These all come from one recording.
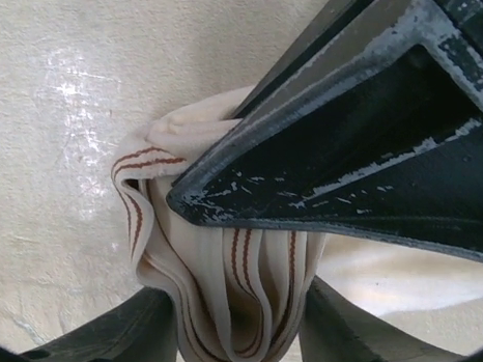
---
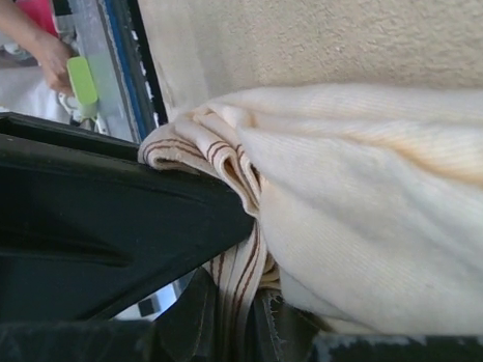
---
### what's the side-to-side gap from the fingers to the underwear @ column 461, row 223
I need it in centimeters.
It's 3.1 centimeters right.

